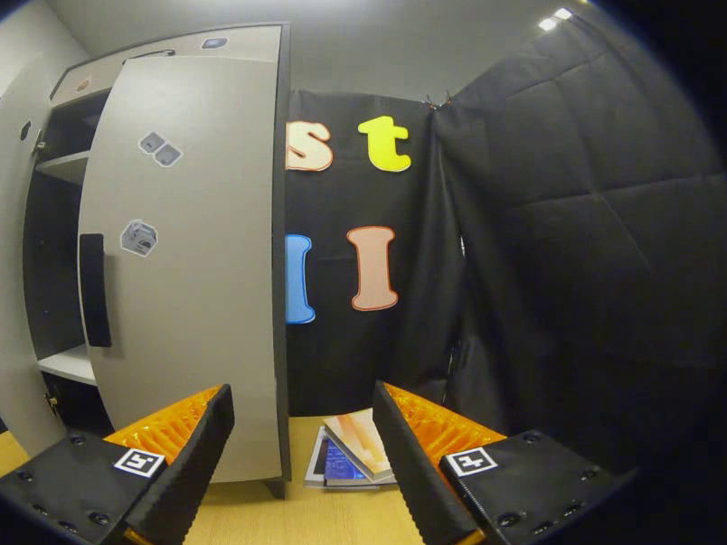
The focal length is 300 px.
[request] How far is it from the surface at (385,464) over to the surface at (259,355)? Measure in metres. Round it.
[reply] About 0.37 m.
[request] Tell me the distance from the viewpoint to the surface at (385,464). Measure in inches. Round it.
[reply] Looks like 18 in.
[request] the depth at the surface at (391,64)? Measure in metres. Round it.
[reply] Around 0.98 m.
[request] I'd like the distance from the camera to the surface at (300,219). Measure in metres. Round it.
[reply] Somewhere near 0.87 m.
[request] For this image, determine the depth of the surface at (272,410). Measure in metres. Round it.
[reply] It's about 0.35 m away.
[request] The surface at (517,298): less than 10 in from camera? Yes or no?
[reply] no
